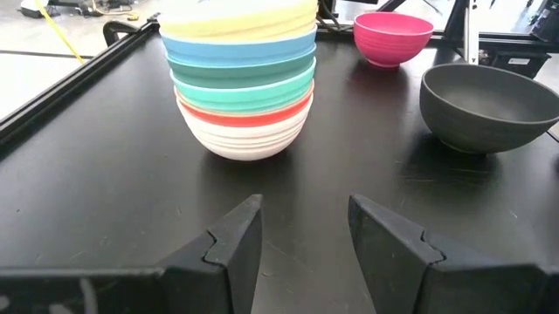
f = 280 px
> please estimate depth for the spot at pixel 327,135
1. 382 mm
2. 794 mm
1
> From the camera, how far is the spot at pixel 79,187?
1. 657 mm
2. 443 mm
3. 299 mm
3
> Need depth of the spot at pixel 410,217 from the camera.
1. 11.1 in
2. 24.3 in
1
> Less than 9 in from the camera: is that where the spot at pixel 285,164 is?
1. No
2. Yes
1
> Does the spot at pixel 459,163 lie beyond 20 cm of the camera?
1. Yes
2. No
1
